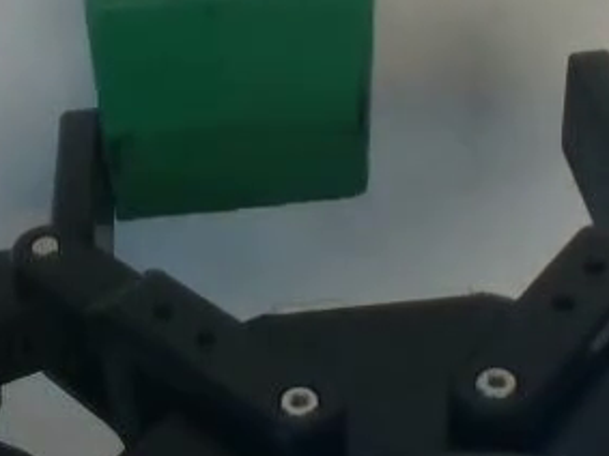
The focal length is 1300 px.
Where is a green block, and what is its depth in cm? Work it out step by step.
Position in the image: (229, 18)
Edge pixels: (88, 42), (373, 12)
Size in the image = √((373 − 88)² + (42 − 12)²) = 287 px
Actual size ≈ 4.8 cm
Distance = focal length × actual size / size in the image = 1300 × 4.8 / 287 = 21.7 cm
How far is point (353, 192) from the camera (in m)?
0.246
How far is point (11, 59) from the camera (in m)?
0.282
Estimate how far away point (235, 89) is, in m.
0.228
